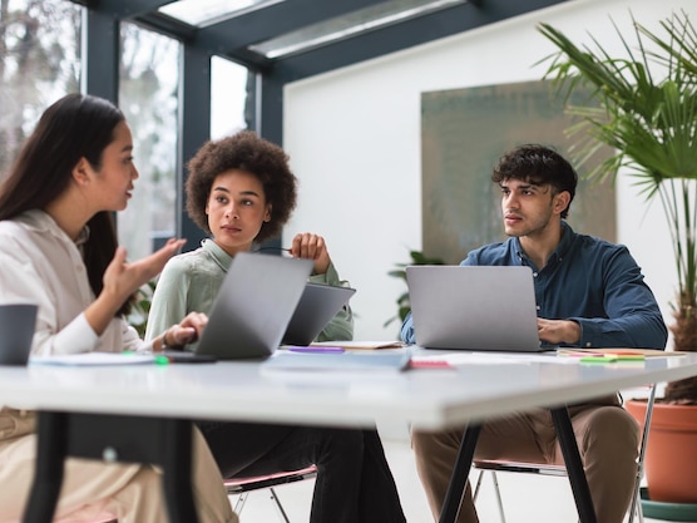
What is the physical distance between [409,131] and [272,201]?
3683 mm

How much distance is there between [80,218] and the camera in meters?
2.03

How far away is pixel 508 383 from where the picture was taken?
1398mm

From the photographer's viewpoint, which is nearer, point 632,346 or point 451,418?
point 451,418

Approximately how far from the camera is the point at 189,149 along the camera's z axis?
19.4 ft

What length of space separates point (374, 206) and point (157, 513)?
16.9 feet

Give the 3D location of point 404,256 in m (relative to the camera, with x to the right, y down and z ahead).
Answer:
(0.35, -0.03, 6.53)

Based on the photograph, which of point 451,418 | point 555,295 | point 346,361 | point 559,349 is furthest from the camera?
point 555,295

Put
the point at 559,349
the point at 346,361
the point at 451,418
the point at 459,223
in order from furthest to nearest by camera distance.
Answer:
the point at 459,223, the point at 559,349, the point at 346,361, the point at 451,418

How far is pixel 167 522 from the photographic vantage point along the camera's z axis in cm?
148

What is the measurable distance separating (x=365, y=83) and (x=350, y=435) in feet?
15.4

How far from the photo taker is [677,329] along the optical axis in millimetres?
4155

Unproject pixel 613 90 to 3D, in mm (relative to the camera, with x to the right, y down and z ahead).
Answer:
(1057, -680, 4193)

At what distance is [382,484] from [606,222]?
13.4 feet

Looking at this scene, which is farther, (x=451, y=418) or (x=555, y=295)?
(x=555, y=295)

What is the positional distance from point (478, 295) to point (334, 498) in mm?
545

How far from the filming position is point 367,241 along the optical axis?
663 centimetres

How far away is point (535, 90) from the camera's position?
6.22 m

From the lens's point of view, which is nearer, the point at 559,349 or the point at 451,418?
the point at 451,418

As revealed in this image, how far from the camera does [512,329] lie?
7.69 feet

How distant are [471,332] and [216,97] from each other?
13.6 feet

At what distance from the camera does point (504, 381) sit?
142 centimetres

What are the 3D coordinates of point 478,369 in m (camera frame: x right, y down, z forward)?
(0.21, 0.17, 1.68)
